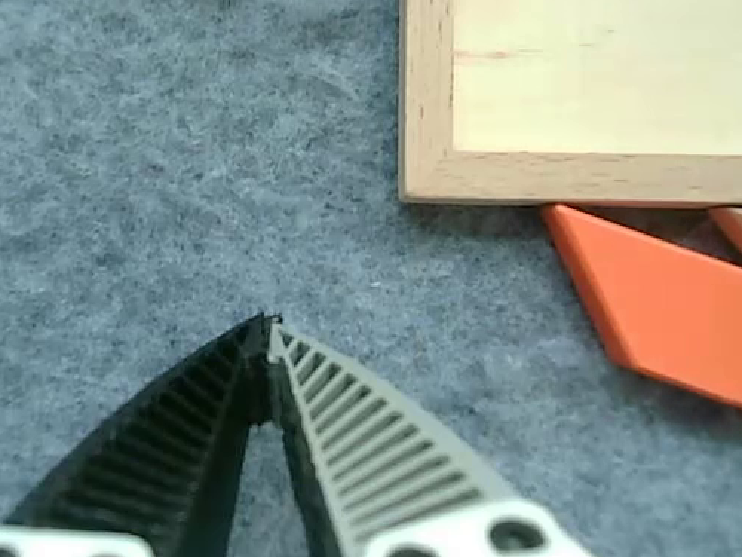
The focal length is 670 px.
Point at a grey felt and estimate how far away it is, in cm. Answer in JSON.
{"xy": [113, 92], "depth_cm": 13.8}
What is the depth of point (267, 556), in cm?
13.2
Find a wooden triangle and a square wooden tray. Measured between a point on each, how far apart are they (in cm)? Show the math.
Wooden triangle: pixel (686, 318), depth ≈ 12.6 cm
Square wooden tray: pixel (591, 23), depth ≈ 13.8 cm
Difference across the image ≈ 6.0 cm
Depth difference = 13.8 - 12.6 = 1.2 cm
Total distance = sqrt(difference across the image^2 + depth difference^2) = sqrt(6.0^2 + 1.2^2) = 6.1 cm
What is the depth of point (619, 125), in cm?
13.7
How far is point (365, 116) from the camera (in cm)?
13.8
